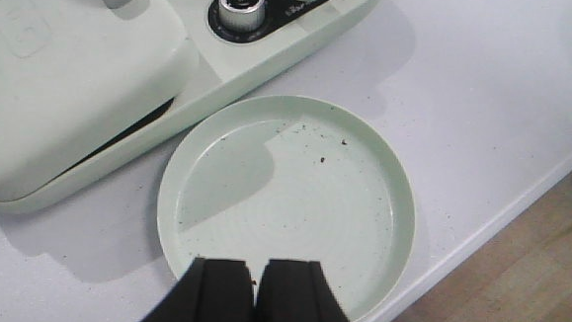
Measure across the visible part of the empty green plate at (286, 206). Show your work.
Real size ≈ 18.3 cm
Edges: (166, 168), (414, 231)
Size in the image = √((414 − 166)² + (231 − 168)²) = 256 px
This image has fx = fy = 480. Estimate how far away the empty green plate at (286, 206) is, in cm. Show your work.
Distance = focal length × real size ÷ size in the image = 480 × 18.3 ÷ 256 = 34.3 cm
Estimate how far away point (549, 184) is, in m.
0.379
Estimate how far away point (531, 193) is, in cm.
37.4
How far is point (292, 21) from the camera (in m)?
0.359
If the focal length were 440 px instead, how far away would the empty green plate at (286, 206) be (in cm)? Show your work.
Distance = focal length × real size ÷ size in the image = 440 × 18.3 ÷ 256 = 31.5 cm
